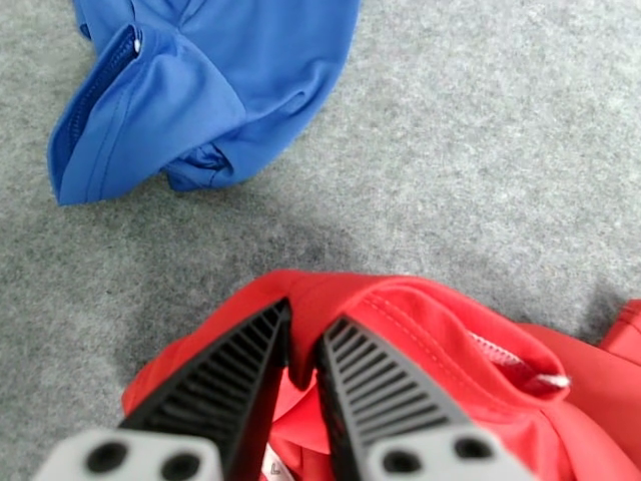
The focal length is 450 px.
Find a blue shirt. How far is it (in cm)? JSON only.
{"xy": [221, 80], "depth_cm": 24.5}
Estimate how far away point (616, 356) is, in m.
0.235
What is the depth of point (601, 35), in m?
0.312
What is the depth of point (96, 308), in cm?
22.2
